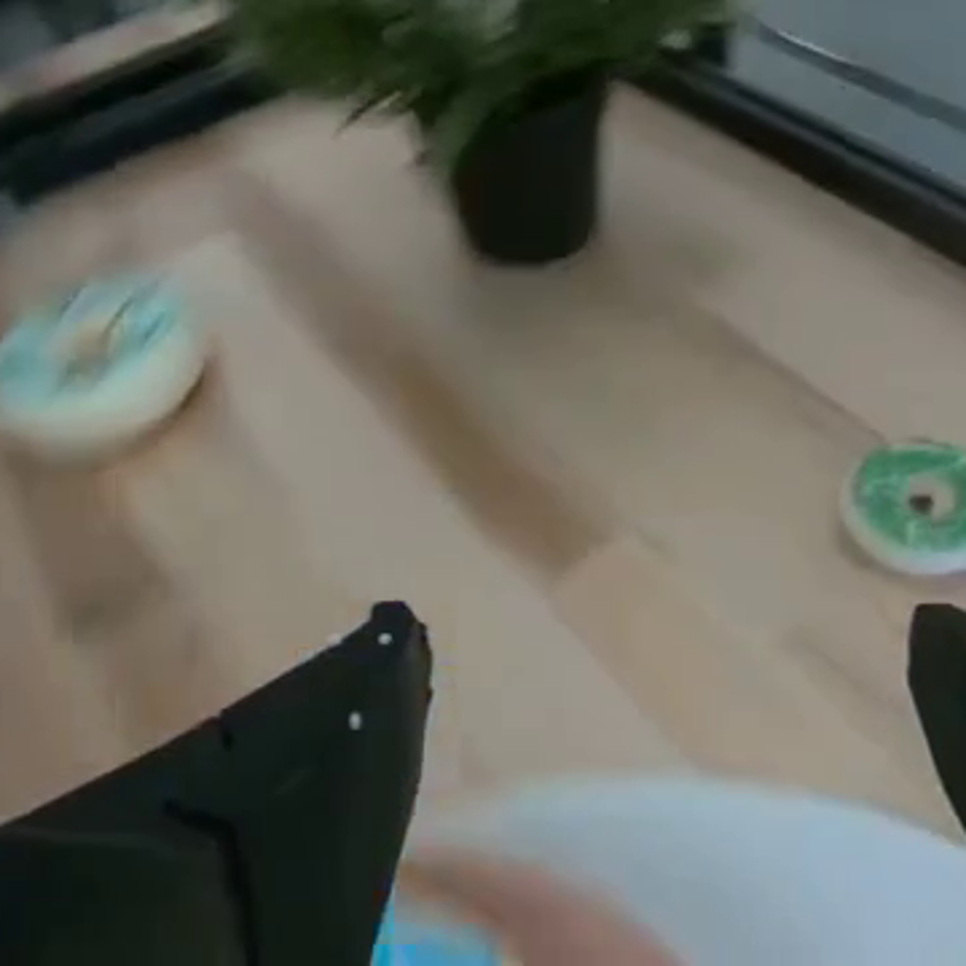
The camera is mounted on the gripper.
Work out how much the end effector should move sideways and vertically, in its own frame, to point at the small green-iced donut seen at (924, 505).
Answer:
The gripper should go 3.7 inches to the right and 1.8 inches down.
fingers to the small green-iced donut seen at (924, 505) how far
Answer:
Distance is 7.5 inches.
